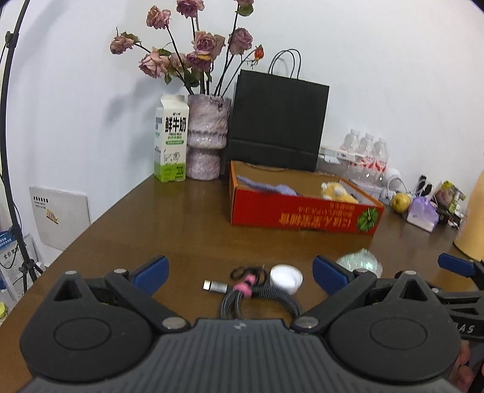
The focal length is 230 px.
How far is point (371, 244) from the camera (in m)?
0.408
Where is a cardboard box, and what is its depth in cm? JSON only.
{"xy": [254, 208], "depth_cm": 40.1}
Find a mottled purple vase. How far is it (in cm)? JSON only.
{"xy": [209, 111], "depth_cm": 56.4}
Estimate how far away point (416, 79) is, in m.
0.604
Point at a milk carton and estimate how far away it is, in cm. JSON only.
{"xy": [172, 115], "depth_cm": 53.2}
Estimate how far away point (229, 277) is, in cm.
28.3
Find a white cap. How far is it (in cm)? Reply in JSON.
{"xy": [286, 277], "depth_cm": 26.6}
